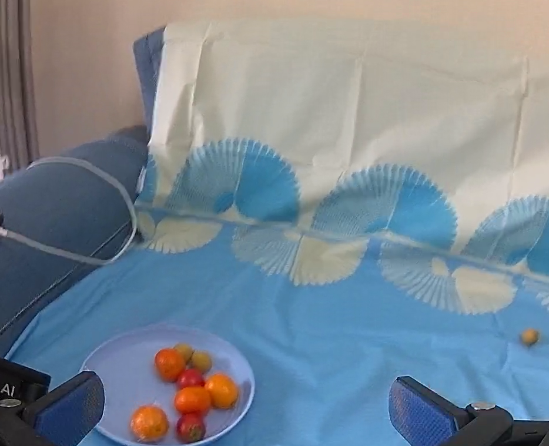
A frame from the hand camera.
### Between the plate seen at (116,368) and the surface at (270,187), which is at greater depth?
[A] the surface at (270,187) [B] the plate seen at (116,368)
[A]

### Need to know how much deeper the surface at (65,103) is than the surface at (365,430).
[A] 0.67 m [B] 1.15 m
[A]

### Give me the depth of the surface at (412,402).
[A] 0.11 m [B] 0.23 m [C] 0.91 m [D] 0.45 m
[A]

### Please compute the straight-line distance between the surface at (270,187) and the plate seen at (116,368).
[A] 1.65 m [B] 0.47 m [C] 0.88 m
[B]

